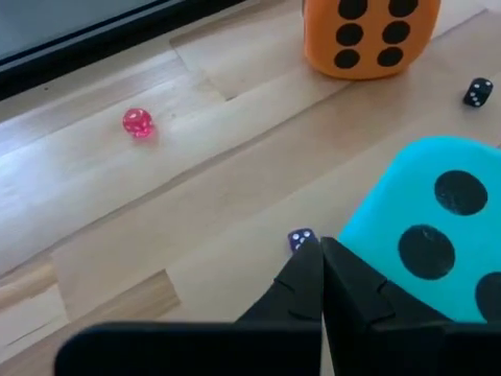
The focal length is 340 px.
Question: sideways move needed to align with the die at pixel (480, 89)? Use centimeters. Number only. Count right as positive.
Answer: +11.6

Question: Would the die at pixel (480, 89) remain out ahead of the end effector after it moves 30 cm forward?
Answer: no

